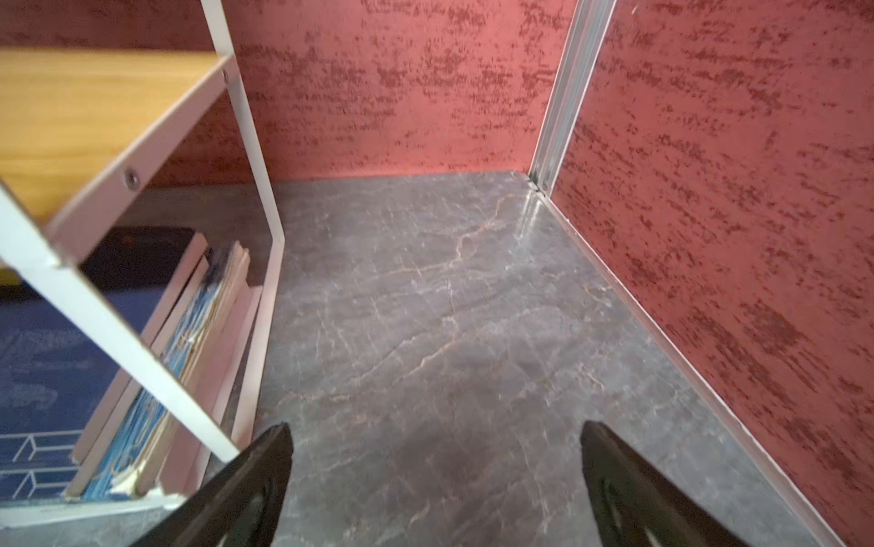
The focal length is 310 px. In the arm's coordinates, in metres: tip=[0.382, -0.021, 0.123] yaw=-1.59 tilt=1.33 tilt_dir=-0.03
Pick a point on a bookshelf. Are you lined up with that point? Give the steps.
Bookshelf: at (104, 112)
Spot straight below the gripper: (428, 536)
Offset right in the image ≈ -0.144 m
Offset up in the image ≈ 0.100 m
Image right, in the arm's axes = (cos(yaw), sin(yaw)) = (cos(-1.59), sin(-1.59)) = (-0.019, -1.000)
Image up, in the arm's axes = (-sin(yaw), cos(yaw)) = (1.000, -0.019)
Move = offset right * image right + offset up * image up = -0.144 * (-0.019, -1.000) + 0.100 * (1.000, -0.019) = (0.103, 0.142) m
Target = tip + move = (0.382, -0.021) + (0.103, 0.142) = (0.485, 0.121) m
Distance to move = sqrt(0.103^2 + 0.142^2) = 0.175 m
Lined up (within 0.02 m)? 0.175 >= 0.02, so no
